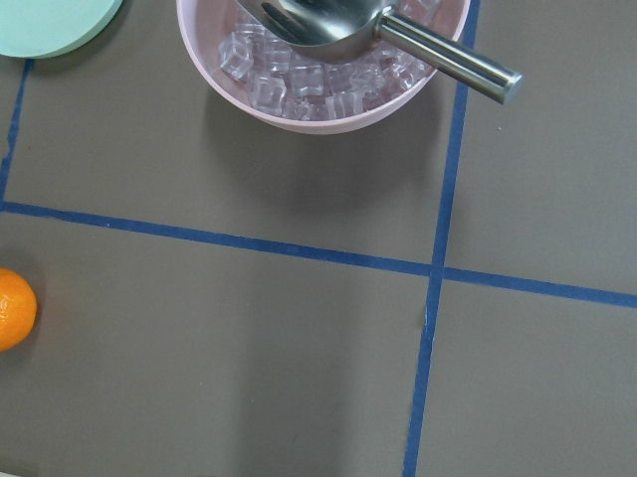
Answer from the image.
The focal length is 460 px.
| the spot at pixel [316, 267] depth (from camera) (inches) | 15.3 |
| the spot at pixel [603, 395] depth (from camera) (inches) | 13.9 |
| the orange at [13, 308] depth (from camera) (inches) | 14.8 |
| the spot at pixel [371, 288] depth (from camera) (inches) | 15.0 |
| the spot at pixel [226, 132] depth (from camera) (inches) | 16.1 |
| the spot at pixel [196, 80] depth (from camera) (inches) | 16.5 |
